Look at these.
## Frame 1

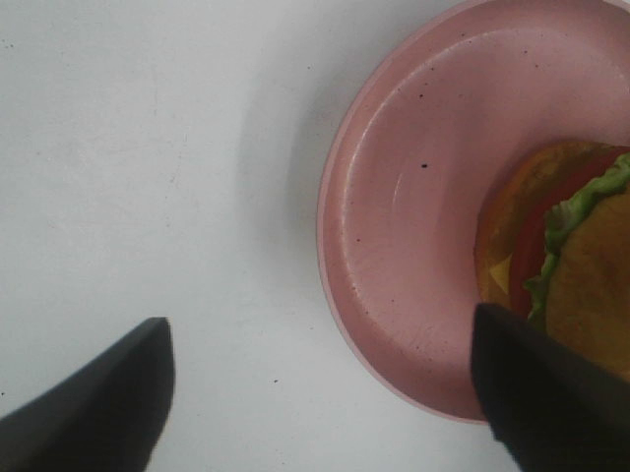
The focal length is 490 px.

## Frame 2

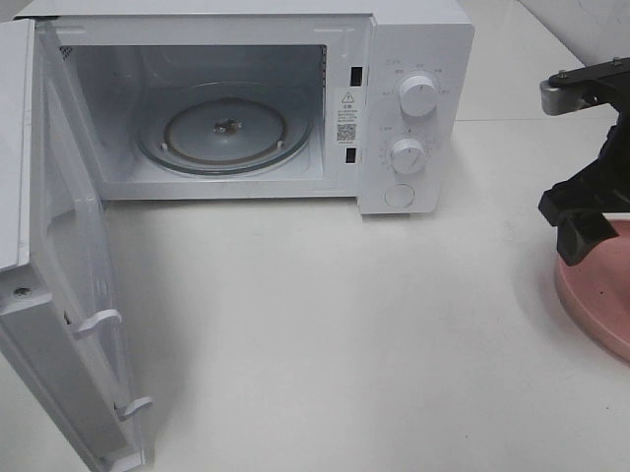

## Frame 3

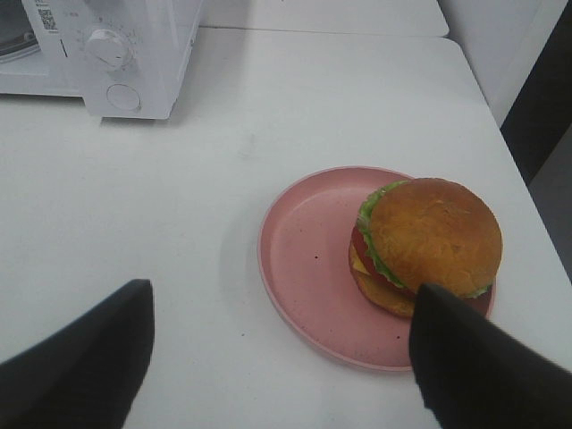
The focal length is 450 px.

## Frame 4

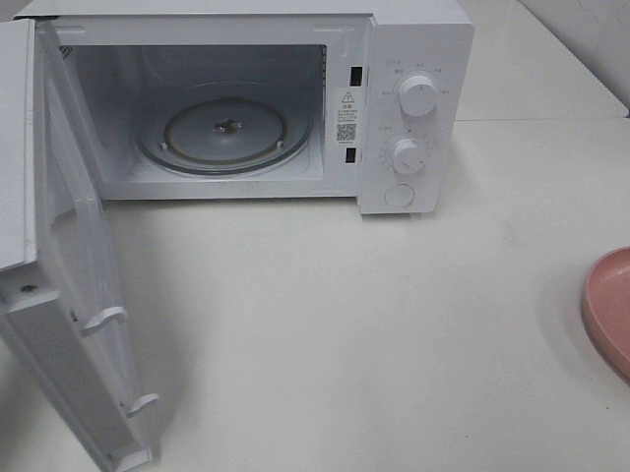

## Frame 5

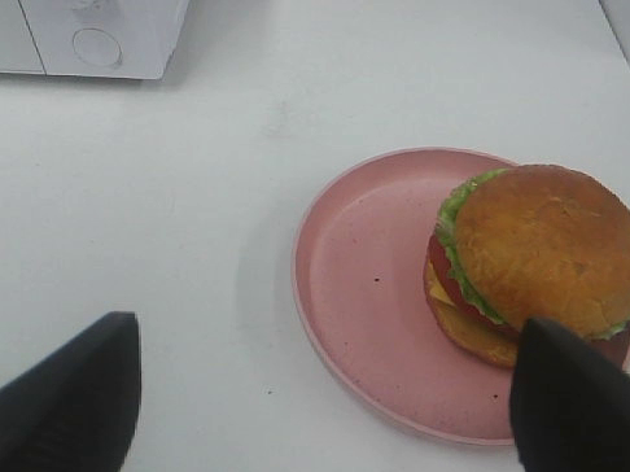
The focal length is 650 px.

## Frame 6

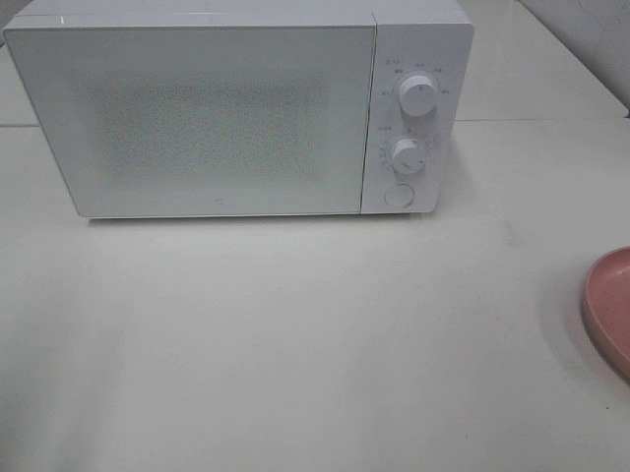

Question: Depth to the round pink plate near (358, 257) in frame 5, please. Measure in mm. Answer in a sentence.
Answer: The z-distance from the camera to the round pink plate near (358, 257) in frame 5 is 424 millimetres.

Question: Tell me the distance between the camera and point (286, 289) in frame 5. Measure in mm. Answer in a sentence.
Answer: Point (286, 289) in frame 5 has a depth from the camera of 415 millimetres.

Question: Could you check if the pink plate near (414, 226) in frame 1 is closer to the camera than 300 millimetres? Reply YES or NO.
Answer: YES

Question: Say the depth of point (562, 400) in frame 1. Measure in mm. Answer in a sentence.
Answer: In camera coordinates, point (562, 400) in frame 1 has a depth of 84 millimetres.

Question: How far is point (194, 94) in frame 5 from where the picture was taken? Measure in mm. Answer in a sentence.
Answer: Seen from the camera, point (194, 94) in frame 5 lies at a depth of 522 millimetres.

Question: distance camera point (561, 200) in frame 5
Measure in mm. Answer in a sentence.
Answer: The distance between the camera and point (561, 200) in frame 5 comes out to 328 millimetres.

